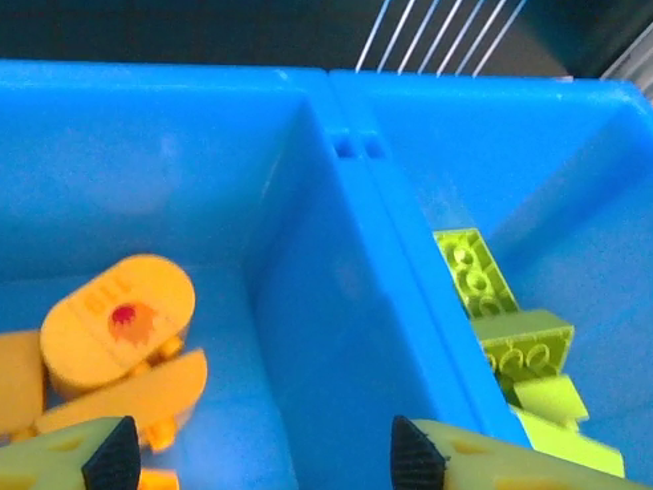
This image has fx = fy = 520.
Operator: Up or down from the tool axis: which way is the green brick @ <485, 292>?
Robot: Move down.
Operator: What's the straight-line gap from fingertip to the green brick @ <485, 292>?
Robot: Close to 21.8 centimeters.
